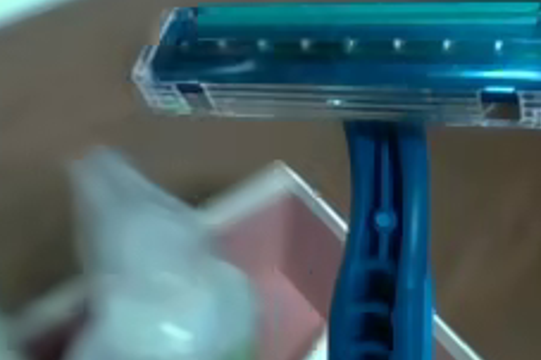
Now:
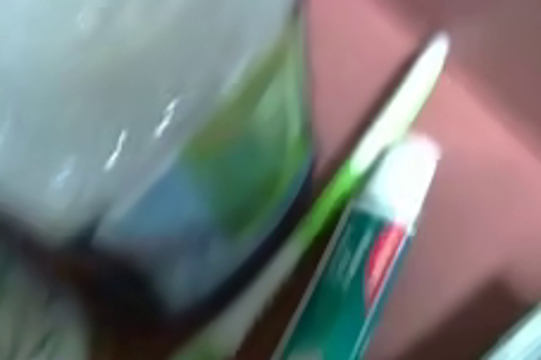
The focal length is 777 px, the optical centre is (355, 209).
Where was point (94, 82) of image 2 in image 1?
[155, 357]
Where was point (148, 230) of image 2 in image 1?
out of view
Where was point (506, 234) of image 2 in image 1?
out of view
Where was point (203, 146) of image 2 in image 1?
out of view
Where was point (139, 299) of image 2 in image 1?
out of view
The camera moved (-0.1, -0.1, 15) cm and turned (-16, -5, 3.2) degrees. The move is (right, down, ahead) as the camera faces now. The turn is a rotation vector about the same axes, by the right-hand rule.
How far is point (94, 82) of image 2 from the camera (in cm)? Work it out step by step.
In image 1: (155, 357)
Lens distortion: small
With the camera's turn undone = (155, 357) rotated by (16, 5, -3.2) degrees = (231, 146)
Parallax in x = 231 - 94 = 137 px
Pixels from centre = 231 - 355 = -124 px
Depth = (focal length * move right - pixels from centre * move ahead) / parallax = (777 * (-0.1) - (-124) * 15) / 137 = (-77.7 - (-1860)) / 137 = 1782.3 / 137 = 13.0 cm
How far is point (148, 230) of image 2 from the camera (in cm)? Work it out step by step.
In image 1: out of view, so can't triangulate
Estimated depth: about 16.2 cm
